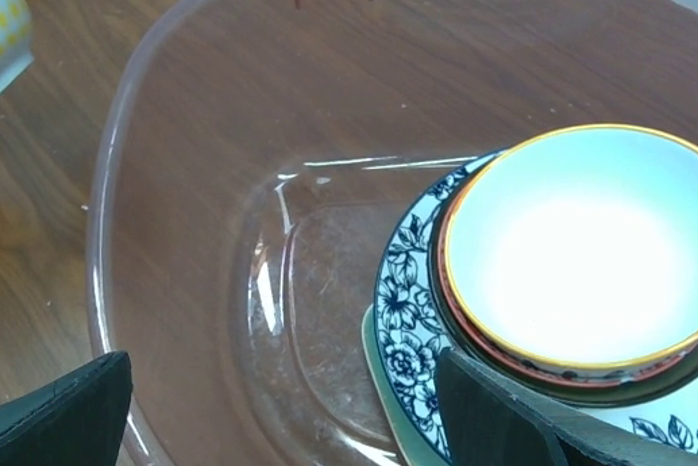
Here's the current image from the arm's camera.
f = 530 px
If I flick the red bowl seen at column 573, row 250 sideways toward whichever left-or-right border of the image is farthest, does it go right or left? left
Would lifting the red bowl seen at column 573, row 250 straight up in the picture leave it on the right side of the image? yes
